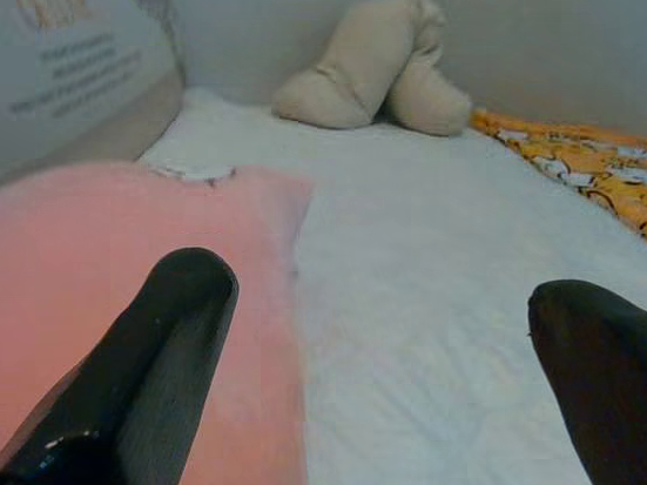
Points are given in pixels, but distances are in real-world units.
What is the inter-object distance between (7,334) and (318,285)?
0.31m

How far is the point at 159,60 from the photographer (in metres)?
0.97

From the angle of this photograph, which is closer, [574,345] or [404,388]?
[574,345]

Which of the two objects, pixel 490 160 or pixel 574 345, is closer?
pixel 574 345

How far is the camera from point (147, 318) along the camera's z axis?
2.94 inches

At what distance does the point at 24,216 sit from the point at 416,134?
919 millimetres

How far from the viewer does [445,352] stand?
16.18 inches

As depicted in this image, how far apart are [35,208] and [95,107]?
1.445 ft

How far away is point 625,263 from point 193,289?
0.68 m

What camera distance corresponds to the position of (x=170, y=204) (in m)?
0.30

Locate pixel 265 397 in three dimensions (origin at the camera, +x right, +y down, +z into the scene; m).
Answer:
(-0.024, 0.064, 0.196)

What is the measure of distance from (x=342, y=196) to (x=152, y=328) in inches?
25.25

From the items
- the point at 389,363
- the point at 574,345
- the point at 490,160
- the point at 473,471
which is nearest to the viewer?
the point at 574,345

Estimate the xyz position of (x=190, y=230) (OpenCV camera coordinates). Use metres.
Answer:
(-0.078, -0.007, 0.284)

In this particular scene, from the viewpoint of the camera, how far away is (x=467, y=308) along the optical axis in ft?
1.57

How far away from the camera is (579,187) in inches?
34.60

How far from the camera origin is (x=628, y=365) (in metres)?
0.07

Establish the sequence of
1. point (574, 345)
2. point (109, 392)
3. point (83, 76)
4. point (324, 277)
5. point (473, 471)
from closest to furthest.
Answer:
1. point (109, 392)
2. point (574, 345)
3. point (473, 471)
4. point (324, 277)
5. point (83, 76)

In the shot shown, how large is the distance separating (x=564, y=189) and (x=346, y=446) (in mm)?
744

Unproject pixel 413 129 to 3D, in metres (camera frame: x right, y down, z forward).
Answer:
(0.216, -0.267, 1.140)

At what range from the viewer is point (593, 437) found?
80 millimetres

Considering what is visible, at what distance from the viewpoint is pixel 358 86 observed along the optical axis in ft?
3.51

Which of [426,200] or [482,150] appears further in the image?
[482,150]
